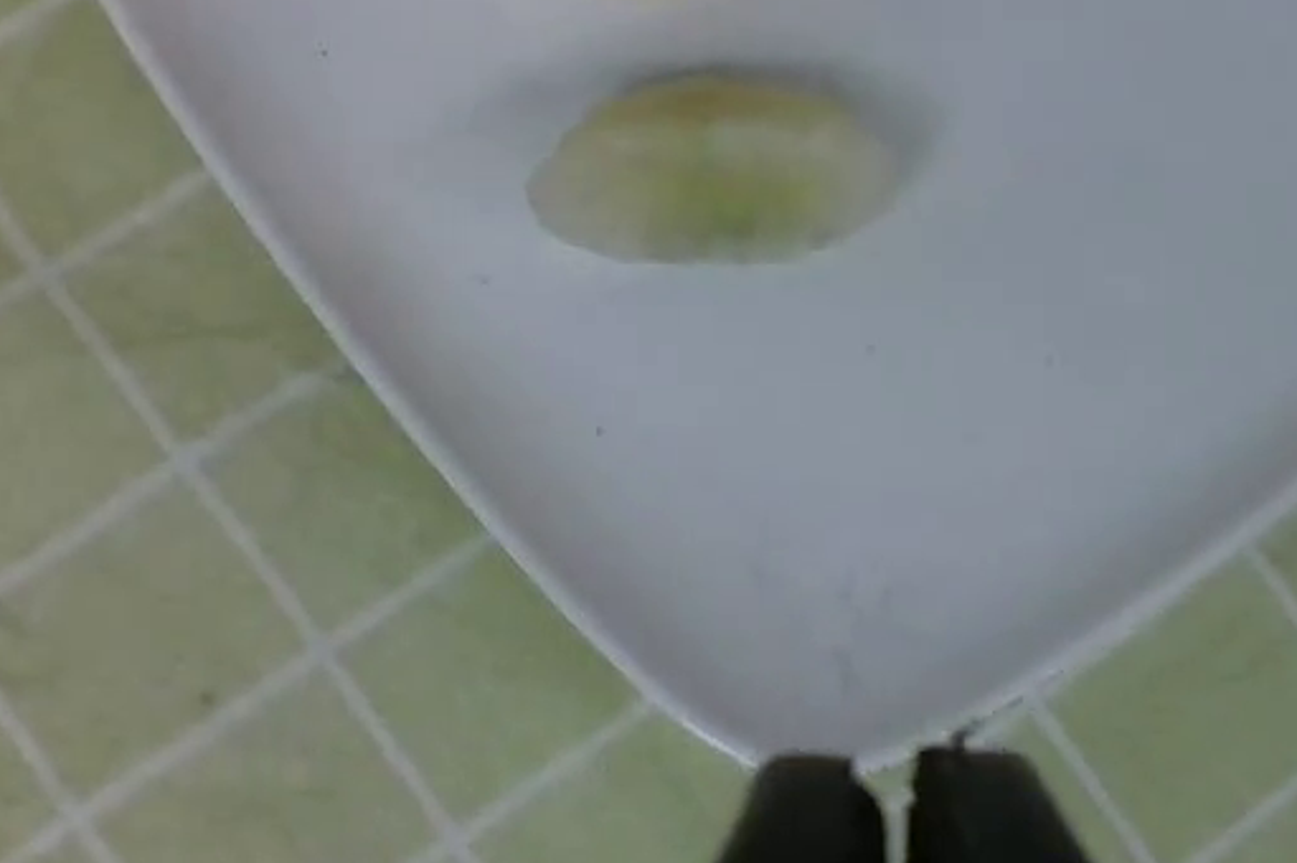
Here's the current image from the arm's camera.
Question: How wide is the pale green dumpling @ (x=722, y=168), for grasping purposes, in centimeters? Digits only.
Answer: 3.1

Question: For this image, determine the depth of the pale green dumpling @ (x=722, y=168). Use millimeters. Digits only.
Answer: 380

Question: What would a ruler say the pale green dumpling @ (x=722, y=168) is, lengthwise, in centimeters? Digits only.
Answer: 6.2

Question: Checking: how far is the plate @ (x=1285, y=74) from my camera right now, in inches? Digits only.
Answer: 16.2

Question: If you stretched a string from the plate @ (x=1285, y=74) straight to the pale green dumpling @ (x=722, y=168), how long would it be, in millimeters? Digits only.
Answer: 106

